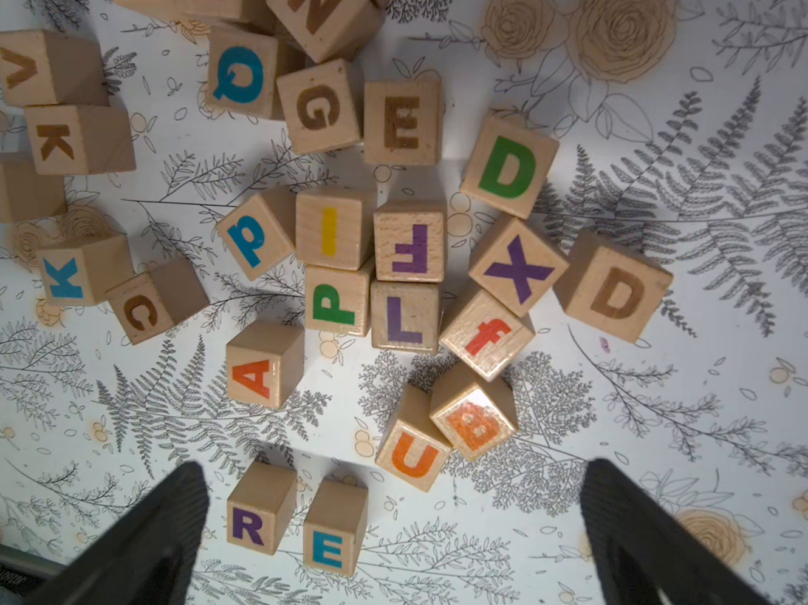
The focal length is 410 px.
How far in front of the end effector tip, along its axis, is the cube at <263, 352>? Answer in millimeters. 93 mm
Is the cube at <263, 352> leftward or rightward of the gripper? Left
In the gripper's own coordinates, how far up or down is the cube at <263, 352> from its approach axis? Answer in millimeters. 41 mm down
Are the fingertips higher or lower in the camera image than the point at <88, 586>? Higher
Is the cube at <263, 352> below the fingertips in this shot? No
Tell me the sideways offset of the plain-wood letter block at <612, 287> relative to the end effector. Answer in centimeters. 8.5 cm to the right
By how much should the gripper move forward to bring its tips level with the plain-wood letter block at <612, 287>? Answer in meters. 0.074 m
